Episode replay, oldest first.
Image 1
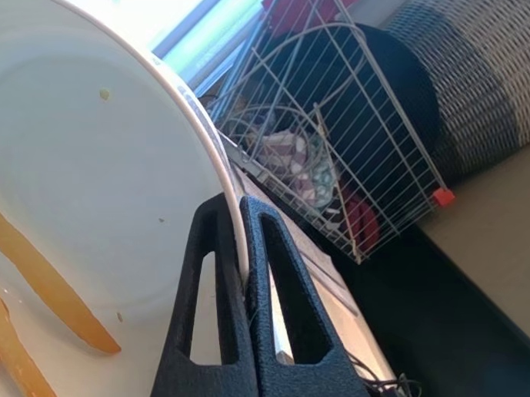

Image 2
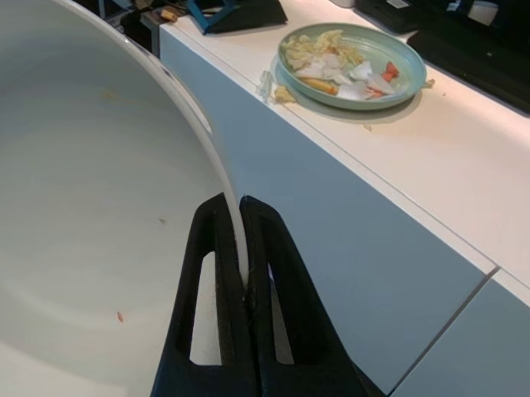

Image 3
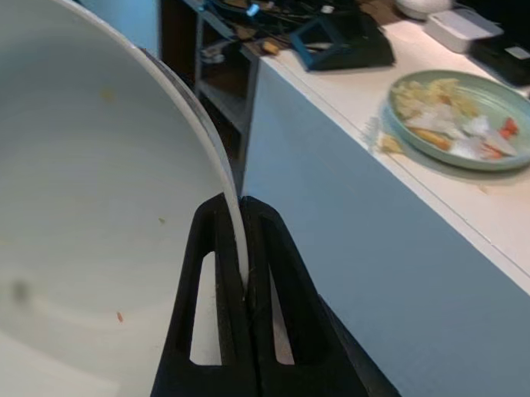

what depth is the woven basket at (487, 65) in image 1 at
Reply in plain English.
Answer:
It's roughly 967 millimetres from the lens.
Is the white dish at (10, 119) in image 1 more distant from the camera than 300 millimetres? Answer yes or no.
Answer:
no
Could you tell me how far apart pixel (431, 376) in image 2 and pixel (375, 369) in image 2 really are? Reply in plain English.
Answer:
About 103 millimetres.
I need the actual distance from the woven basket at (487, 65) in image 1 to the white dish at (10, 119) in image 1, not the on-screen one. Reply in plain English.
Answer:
They're about 965 millimetres apart.
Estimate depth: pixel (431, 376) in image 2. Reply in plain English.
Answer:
That's 634 millimetres.
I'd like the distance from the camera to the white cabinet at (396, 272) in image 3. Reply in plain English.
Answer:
Roughly 666 millimetres from the viewpoint.
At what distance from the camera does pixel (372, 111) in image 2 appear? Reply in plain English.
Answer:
671 millimetres or so.
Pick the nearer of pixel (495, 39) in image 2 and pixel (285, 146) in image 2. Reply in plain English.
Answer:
Closer: pixel (285, 146) in image 2
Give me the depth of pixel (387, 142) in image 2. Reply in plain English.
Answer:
634 millimetres or so.
